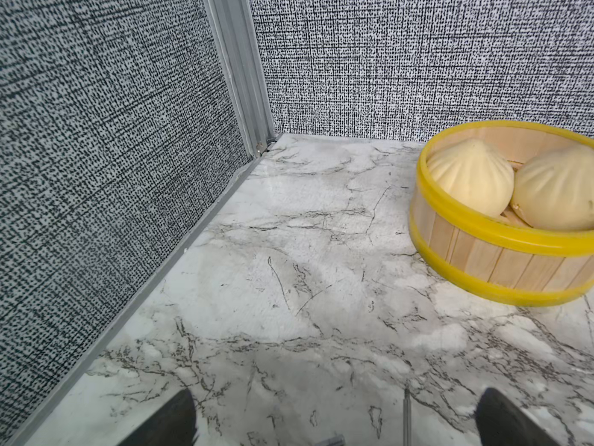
How far off are the gripper fingertips from the yellow-rimmed basket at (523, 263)? No need to be exact.
That's about 0.17 meters.
